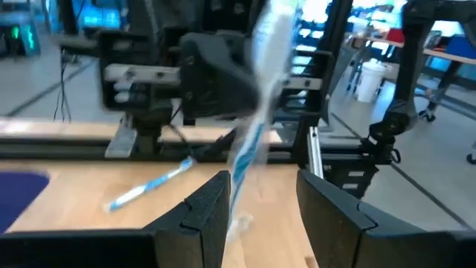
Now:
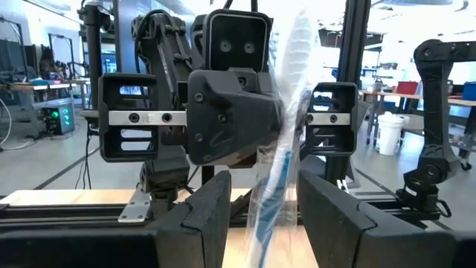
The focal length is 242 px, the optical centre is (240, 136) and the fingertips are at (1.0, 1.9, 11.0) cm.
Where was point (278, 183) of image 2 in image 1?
[252, 145]
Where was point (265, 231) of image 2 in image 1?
[239, 177]
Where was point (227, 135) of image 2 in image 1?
[214, 95]
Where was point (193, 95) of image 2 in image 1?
[184, 58]
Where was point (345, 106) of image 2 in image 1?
[318, 71]
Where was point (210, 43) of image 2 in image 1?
[202, 2]
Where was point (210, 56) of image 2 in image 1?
[202, 16]
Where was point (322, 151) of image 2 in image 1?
[296, 112]
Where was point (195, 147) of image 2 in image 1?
[187, 104]
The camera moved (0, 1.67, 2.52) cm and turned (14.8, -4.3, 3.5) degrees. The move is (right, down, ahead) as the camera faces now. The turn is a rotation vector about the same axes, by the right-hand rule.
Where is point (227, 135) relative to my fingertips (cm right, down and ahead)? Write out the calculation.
In image 1: (214, 95)
Lens distortion: small
Without the rotation = (214, 95) rotated by (-14.8, 4.3, -3.5) degrees = (232, 159)
Disparity in y = 159 - 135 = 24 px
Pixels from centre = 159 - 136 = 23 px
Depth = (focal length × move down - pixels from centre × move ahead) / disparity = (242 × 1.67 - 23 × 2.52) / 24 = (404.14 - 57.96) / 24 = 346.18 / 24 = 14.4 cm
Right of the camera = (x - centre x) × depth / focal length = (227 - 240) × 14.4 / 242 = -0.8 cm
Down from the camera = (y - centre y) × depth / focal length = (135 - 136) × 14.4 / 242 = -0.1 cm
Offset = (right, down, depth) - fingertips = (-0.8, -0.1, 14.4) - (1.0, 1.9, 11.0) = (-1.8, -2.0, 3.4) cm
Would closing now pinch that exact spot? no
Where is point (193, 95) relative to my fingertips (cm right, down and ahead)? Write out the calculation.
In image 1: (184, 58)
Lens distortion: small
Without the rotation = (184, 58) rotated by (-14.8, 4.3, -3.5) degrees = (202, 126)
Disparity in y = 126 - 95 = 31 px
Pixels from centre = 126 - 136 = -10 px
Depth = (focal length × move down - pixels from centre × move ahead) / disparity = (242 × 1.67 - (-10) × 2.52) / 31 = (404.14 - (-25.2)) / 31 = 429.34 / 31 = 13.8 cm
Right of the camera = (x - centre x) × depth / focal length = (193 - 240) × 13.8 / 242 = -2.7 cm
Down from the camera = (y - centre y) × depth / focal length = (95 - 136) × 13.8 / 242 = -2.3 cm
Offset = (right, down, depth) - fingertips = (-2.7, -2.3, 13.8) - (1.0, 1.9, 11.0) = (-3.7, -4.2, 2.8) cm
Would closing now pinch that exact spot? no
